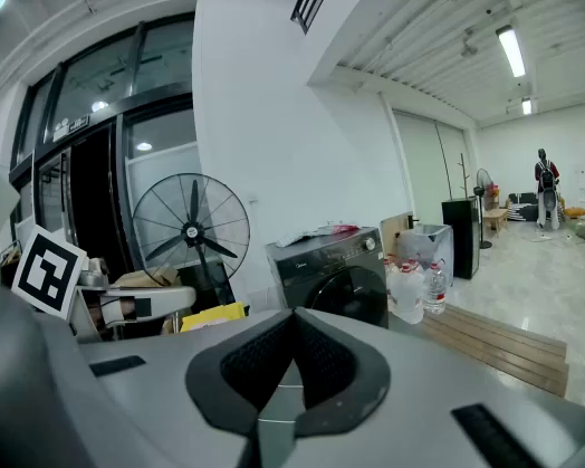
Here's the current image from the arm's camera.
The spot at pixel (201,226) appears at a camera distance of 1.01 metres.
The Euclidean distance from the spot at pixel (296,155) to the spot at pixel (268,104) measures 0.57 metres.
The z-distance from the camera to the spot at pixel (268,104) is 1.32 metres.
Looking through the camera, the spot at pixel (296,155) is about 1.43 metres away.
